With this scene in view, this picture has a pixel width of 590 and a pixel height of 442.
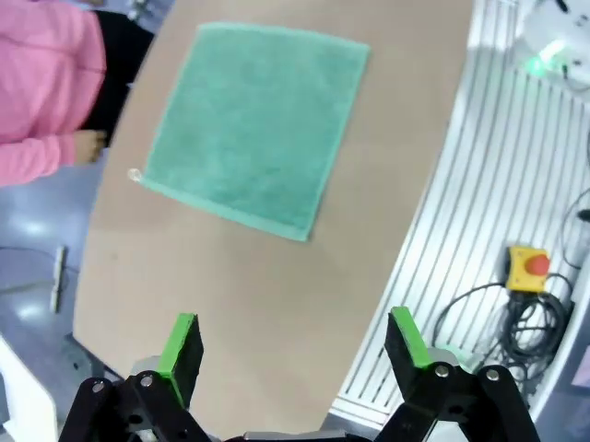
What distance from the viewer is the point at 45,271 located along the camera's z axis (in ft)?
6.200

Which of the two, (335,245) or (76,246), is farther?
(76,246)

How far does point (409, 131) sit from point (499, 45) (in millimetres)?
366

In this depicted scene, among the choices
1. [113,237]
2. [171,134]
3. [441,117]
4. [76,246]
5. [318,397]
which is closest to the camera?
[441,117]

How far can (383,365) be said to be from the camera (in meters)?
0.616

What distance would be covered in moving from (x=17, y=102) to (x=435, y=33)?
825mm

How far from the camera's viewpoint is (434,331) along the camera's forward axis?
0.587m

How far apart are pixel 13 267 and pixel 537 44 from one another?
328.7 cm

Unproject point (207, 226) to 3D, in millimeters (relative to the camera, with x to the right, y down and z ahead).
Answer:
(-147, 0, 556)

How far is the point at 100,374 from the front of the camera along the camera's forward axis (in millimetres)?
1310

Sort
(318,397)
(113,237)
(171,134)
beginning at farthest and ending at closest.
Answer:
(113,237)
(171,134)
(318,397)

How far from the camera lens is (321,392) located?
0.509 metres

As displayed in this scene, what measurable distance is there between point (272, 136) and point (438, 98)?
0.889 ft

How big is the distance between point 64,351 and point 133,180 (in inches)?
52.05

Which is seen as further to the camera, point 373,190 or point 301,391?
point 301,391

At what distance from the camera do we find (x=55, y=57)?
0.539 meters

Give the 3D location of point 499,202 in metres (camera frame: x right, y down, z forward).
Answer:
(0.393, -0.048, 0.559)

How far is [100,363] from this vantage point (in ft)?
4.311

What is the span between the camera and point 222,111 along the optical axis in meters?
0.547

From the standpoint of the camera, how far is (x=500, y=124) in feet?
1.814

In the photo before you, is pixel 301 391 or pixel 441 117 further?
pixel 301 391

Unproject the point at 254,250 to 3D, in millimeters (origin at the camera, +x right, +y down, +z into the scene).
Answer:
(-63, 38, 535)

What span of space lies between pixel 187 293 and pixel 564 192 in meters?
0.765
